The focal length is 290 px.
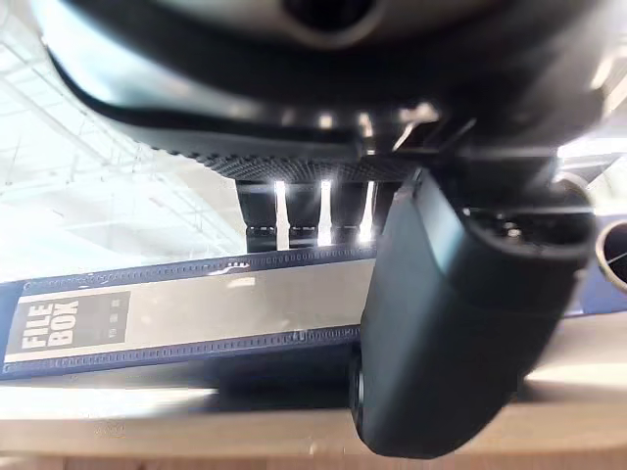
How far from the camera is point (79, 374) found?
87 mm

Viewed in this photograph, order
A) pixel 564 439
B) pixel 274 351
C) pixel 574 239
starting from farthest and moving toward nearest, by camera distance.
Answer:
pixel 564 439
pixel 274 351
pixel 574 239

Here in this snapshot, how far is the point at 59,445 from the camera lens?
0.122m

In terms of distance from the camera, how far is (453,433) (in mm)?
61

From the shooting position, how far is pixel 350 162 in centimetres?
6.2

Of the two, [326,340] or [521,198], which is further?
[326,340]

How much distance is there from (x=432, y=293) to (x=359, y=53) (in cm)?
3.7

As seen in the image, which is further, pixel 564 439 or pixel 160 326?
pixel 564 439

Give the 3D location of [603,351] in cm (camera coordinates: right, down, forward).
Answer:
(10.6, 3.8, 11.1)

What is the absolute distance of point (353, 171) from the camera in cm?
7.0

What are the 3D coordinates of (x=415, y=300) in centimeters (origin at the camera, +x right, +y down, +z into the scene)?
(1.5, 0.9, 5.1)

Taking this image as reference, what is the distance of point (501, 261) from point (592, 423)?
126 mm

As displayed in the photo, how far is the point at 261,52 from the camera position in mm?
41

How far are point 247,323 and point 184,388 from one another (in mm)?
63

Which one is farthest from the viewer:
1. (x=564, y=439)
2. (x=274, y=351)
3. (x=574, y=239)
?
(x=564, y=439)

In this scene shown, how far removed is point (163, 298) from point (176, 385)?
4.1 cm

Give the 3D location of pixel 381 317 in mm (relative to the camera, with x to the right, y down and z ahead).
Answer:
(12, 15, 63)

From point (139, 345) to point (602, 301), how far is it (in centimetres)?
15.1

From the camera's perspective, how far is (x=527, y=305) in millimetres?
44

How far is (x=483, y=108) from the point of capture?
4.5 centimetres

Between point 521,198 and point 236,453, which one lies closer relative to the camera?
point 521,198

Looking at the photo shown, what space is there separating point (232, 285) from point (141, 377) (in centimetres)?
4.3

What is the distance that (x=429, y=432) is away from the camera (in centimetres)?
6.2
